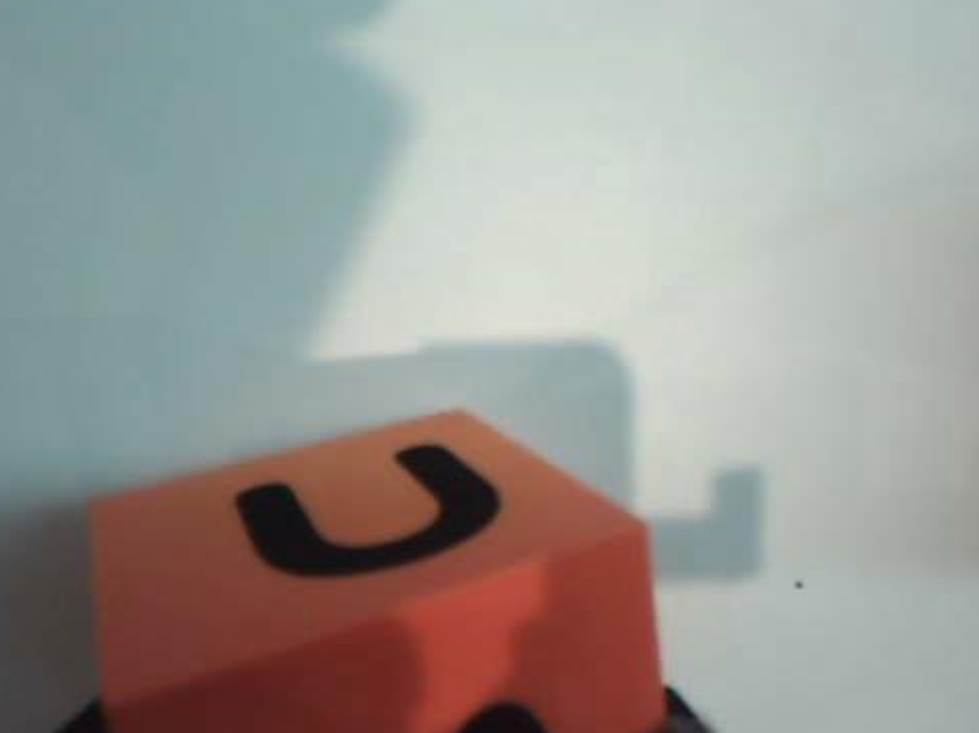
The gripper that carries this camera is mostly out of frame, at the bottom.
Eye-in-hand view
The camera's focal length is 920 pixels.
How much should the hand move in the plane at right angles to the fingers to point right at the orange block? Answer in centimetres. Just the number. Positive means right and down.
(-0.1, -2.1)
